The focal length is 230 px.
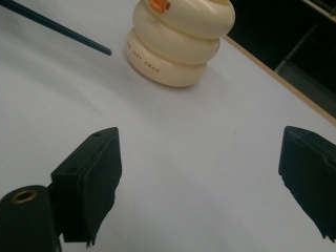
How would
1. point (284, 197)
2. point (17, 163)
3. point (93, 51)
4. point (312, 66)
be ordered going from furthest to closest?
point (312, 66) > point (93, 51) > point (284, 197) > point (17, 163)

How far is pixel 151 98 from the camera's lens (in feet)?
0.804

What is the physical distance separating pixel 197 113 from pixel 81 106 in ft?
0.400

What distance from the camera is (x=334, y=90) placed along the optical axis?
1537 mm

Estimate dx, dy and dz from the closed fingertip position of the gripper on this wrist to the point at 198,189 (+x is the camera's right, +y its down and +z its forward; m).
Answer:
(0.011, 0.046, 0.077)

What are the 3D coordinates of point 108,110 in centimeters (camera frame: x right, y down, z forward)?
(-5.3, -1.4, 20.9)

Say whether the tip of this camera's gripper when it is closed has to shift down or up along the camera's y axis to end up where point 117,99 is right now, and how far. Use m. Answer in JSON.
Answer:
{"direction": "up", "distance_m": 0.032}

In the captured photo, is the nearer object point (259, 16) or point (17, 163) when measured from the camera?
point (17, 163)

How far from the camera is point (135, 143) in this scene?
19.6 centimetres

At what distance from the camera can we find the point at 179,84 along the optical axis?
263 mm

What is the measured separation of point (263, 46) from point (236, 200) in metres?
2.021

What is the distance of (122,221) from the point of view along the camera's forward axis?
149 mm

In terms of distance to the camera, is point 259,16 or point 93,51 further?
point 259,16

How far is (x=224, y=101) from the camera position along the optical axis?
29.8 cm

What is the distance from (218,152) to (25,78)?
186mm

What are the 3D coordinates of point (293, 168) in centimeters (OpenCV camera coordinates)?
(4.8, 1.6, 8.4)

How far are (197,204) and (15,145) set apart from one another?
0.136 m

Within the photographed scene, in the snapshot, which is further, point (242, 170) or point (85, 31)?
point (85, 31)

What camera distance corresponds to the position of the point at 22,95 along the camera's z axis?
7.30 inches

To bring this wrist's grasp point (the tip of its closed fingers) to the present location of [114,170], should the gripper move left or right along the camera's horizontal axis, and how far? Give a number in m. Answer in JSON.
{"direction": "left", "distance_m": 0.036}

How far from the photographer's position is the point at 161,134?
0.701 ft

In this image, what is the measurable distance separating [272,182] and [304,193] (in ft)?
0.540

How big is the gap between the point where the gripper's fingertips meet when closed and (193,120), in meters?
0.136

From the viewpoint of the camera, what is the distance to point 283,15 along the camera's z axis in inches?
68.39

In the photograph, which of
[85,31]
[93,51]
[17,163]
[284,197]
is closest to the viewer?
[17,163]

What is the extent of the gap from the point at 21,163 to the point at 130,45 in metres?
0.160

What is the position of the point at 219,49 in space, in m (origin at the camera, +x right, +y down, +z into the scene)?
(0.096, -0.141, 0.416)
